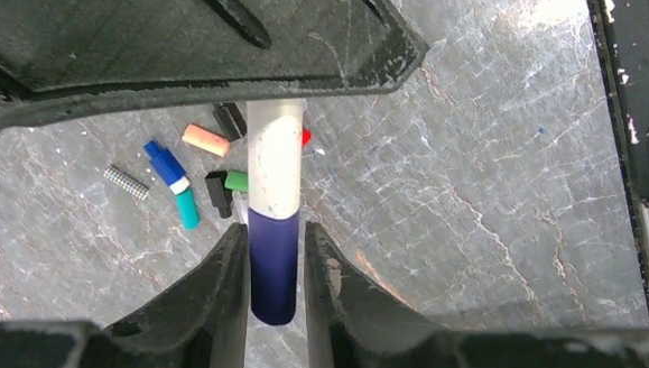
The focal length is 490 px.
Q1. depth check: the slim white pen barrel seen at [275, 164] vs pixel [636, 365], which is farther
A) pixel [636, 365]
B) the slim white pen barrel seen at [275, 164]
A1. B) the slim white pen barrel seen at [275, 164]

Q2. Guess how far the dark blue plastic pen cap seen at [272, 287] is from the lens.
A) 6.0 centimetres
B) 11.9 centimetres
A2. B) 11.9 centimetres

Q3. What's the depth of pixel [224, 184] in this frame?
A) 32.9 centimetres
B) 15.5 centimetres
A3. A) 32.9 centimetres

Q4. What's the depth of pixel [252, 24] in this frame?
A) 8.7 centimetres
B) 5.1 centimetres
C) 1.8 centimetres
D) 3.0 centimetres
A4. A) 8.7 centimetres

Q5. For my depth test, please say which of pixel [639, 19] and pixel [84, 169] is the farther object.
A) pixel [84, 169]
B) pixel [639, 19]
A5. A) pixel [84, 169]

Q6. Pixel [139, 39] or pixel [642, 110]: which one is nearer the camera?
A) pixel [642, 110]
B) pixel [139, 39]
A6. B) pixel [139, 39]

